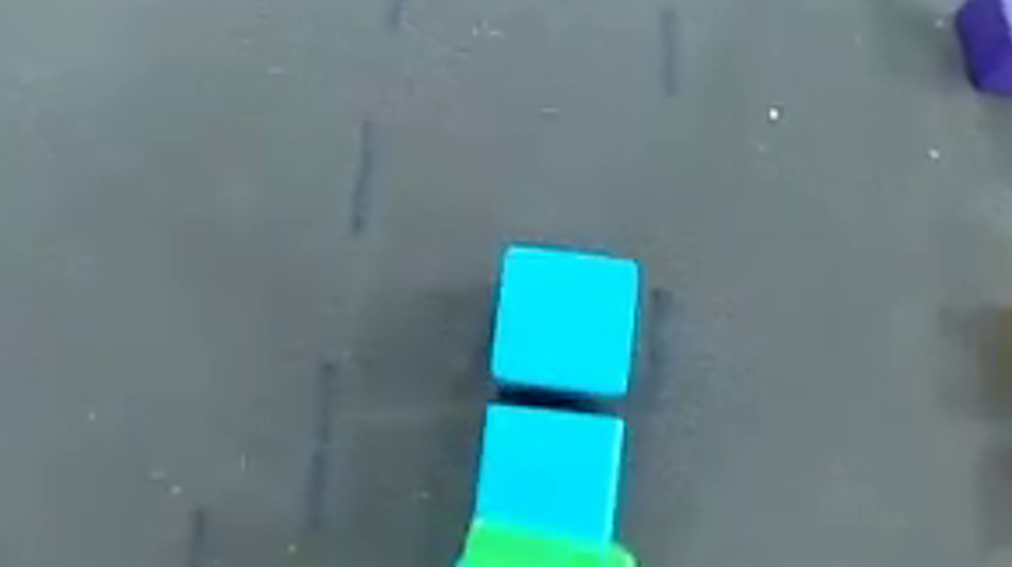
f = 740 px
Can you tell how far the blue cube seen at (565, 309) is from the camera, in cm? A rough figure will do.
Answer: 16 cm
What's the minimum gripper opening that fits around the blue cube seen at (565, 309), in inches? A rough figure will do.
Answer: 1 in
